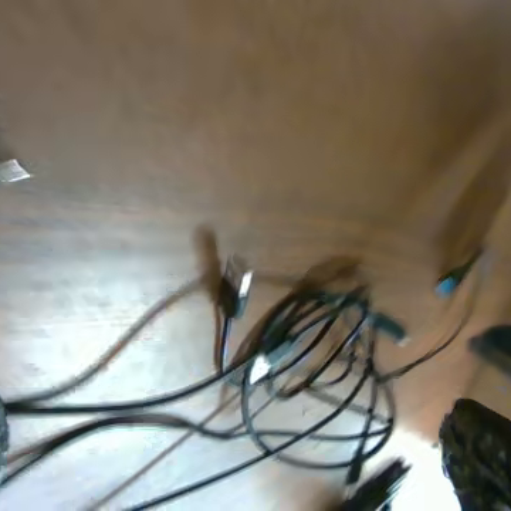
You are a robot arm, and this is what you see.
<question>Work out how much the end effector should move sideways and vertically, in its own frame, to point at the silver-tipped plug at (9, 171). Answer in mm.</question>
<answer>left by 59 mm; up by 39 mm</answer>
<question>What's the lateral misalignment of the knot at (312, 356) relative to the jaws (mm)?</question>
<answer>right by 51 mm</answer>
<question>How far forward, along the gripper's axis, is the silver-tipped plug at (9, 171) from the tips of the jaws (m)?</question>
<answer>approx. 0.048 m</answer>
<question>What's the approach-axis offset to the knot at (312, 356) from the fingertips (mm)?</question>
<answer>approx. 174 mm</answer>
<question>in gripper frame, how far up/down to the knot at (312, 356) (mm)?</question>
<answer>down by 121 mm</answer>
